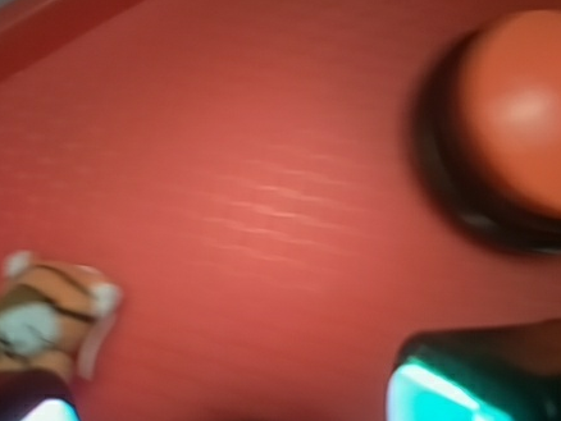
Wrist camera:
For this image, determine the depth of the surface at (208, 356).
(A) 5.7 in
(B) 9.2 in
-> (A) 5.7 in
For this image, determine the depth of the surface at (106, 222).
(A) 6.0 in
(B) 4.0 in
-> (A) 6.0 in
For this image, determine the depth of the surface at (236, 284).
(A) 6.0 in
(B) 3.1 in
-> (A) 6.0 in
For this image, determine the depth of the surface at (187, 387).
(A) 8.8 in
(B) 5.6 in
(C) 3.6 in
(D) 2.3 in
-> (B) 5.6 in
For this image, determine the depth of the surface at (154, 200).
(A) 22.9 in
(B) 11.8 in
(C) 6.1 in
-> (C) 6.1 in
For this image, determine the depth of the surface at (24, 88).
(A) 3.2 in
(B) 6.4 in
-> (B) 6.4 in
